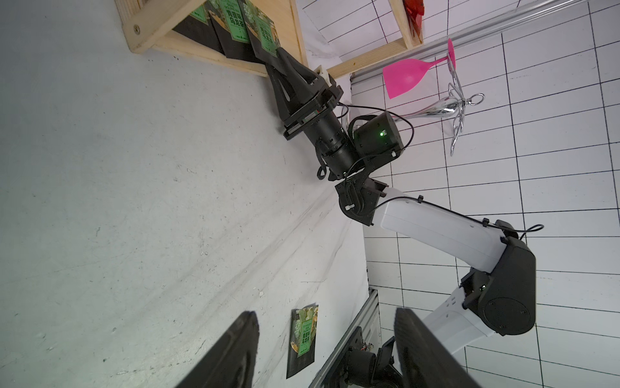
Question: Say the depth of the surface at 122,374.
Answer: Roughly 171 mm from the viewpoint.

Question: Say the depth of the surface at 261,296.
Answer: Roughly 305 mm from the viewpoint.

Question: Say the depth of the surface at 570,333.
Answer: Roughly 526 mm from the viewpoint.

